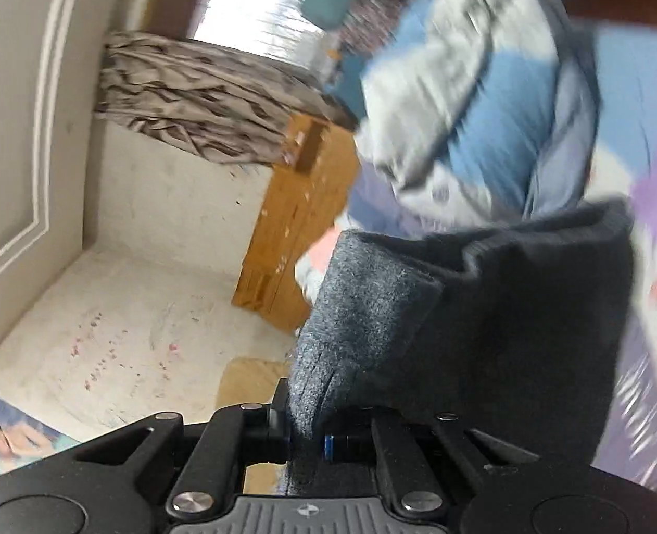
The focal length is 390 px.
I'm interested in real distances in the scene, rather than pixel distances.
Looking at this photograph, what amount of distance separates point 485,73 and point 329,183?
62.94 inches

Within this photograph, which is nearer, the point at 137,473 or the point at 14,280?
the point at 137,473

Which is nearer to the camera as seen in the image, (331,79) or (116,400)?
(116,400)

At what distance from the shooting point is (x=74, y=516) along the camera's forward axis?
0.041m

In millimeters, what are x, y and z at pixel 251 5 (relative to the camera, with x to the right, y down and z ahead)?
(-482, -1727, 2091)

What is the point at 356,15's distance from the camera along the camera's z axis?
1.944 metres

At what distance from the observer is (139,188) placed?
2.453 m

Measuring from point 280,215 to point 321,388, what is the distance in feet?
7.736

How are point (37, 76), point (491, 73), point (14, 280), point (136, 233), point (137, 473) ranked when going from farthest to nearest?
point (136, 233), point (14, 280), point (37, 76), point (491, 73), point (137, 473)

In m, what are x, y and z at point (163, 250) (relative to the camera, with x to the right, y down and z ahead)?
(-1.211, -0.138, 2.680)

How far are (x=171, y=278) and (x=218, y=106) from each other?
1289mm

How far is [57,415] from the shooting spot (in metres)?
1.580

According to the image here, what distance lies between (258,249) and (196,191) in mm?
582

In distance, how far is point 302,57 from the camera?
2.240m

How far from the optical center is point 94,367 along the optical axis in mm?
1899

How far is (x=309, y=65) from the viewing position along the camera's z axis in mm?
2253

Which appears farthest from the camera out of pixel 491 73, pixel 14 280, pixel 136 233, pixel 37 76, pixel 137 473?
pixel 136 233

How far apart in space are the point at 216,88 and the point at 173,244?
3.845 feet

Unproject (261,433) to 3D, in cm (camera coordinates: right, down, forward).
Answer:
(-1.6, 4.1, 8.8)

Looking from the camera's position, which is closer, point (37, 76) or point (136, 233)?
point (37, 76)

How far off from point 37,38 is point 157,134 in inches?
41.29

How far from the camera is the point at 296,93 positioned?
2.027 meters

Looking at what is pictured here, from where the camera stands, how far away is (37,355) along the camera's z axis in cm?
179.2
